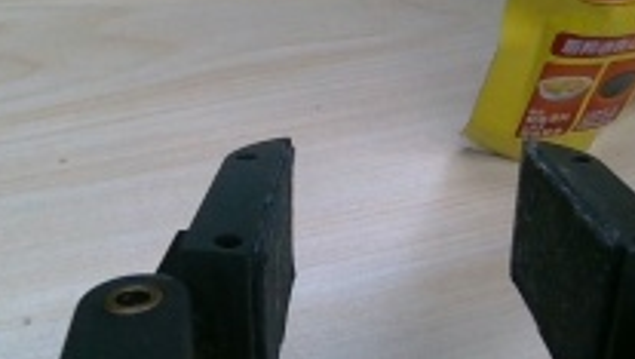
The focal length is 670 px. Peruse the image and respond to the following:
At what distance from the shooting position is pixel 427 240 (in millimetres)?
178

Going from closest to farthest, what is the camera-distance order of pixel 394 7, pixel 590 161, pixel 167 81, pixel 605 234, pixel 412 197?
1. pixel 605 234
2. pixel 590 161
3. pixel 412 197
4. pixel 167 81
5. pixel 394 7

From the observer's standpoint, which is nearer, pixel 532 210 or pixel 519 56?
pixel 532 210

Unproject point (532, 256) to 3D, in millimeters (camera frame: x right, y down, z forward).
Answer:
(35, 13, 107)

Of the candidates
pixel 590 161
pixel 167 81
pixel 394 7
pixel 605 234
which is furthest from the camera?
pixel 394 7

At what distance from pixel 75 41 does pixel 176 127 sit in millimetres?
50

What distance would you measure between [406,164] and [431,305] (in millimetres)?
46

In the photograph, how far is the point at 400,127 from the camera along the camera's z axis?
8.01 inches

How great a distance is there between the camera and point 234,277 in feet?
0.260

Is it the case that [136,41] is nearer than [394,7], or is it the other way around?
[136,41]

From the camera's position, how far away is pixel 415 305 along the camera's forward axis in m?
0.166

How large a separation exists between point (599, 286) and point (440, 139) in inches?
4.91

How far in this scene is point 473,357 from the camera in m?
0.158

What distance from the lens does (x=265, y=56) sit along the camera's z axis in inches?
8.62

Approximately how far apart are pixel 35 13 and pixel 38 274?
0.100 meters

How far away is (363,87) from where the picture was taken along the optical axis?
213 millimetres

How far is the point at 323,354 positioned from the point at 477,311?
1.61 inches

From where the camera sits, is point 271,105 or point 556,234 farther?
point 271,105

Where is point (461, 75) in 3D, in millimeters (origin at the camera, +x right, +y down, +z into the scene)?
(48, -35, 221)

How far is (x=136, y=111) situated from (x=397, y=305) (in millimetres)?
95

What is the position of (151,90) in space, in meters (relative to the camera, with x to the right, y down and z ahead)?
(-0.049, -0.027, 0.205)

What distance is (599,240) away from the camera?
0.262ft

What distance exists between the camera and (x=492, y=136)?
188 millimetres
